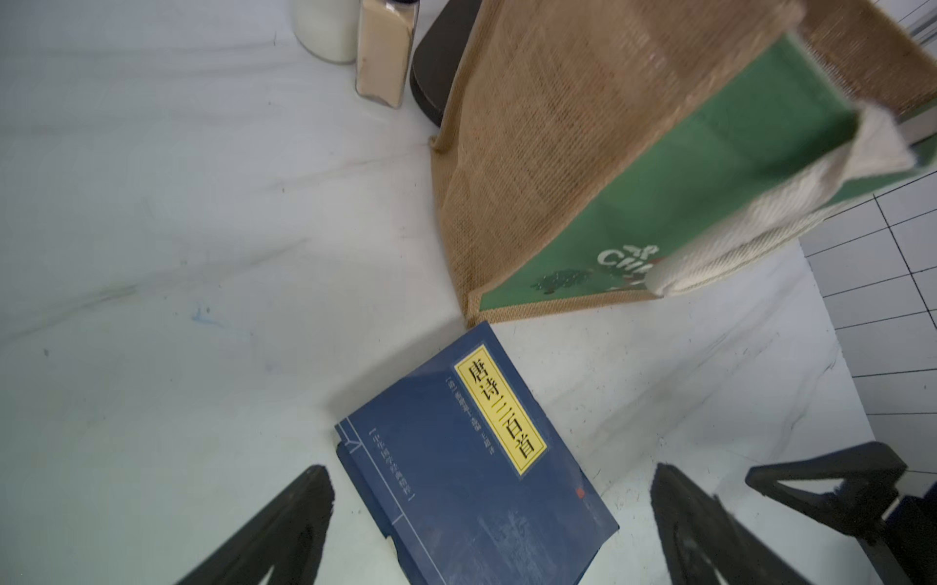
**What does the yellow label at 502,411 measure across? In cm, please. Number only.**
2.9

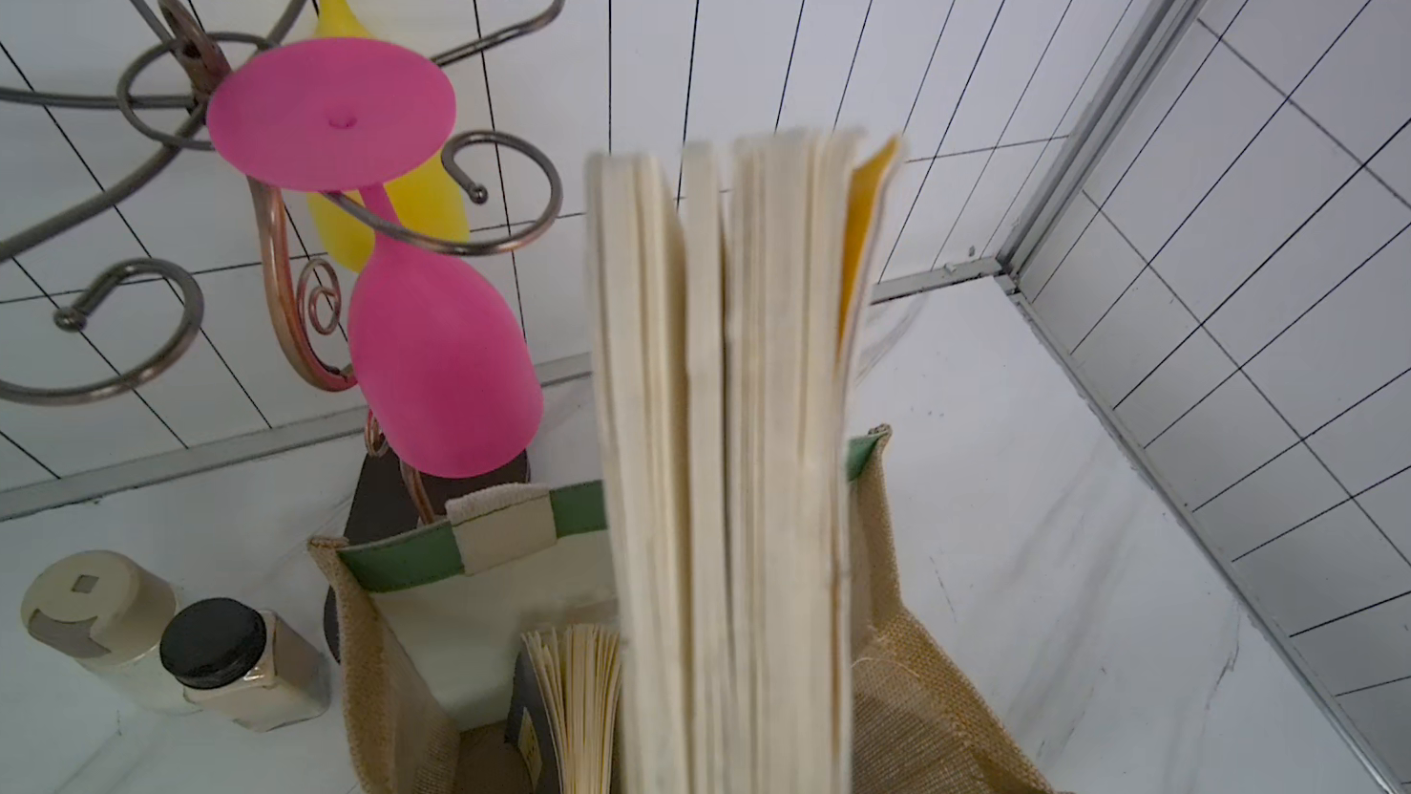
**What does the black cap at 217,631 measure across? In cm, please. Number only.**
4.5

